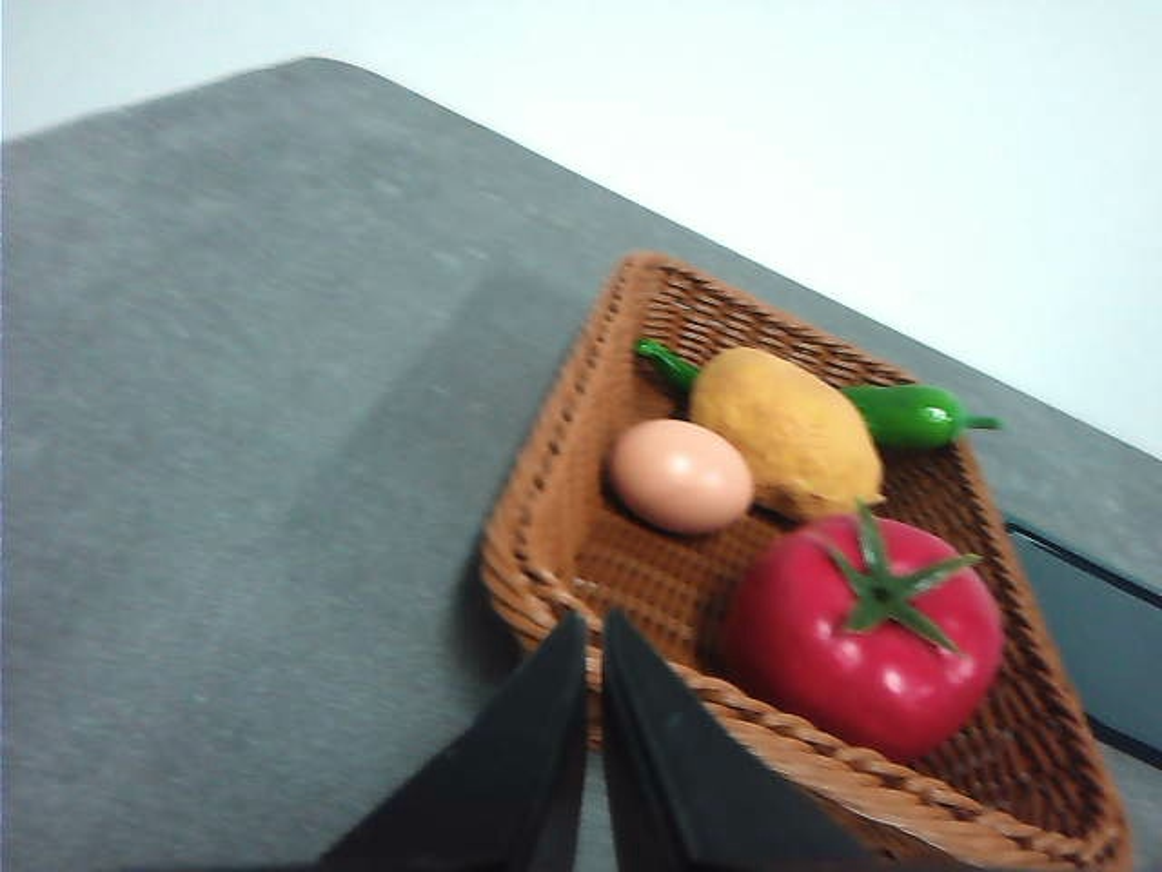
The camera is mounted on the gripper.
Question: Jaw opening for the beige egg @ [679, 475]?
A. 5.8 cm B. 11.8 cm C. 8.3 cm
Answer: A. 5.8 cm

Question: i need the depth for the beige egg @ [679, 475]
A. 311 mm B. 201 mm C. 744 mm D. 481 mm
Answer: A. 311 mm

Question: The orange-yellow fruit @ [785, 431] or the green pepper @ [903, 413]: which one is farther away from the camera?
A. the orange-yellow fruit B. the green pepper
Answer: B. the green pepper

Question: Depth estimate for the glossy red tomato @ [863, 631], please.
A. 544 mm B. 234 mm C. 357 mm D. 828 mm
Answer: B. 234 mm

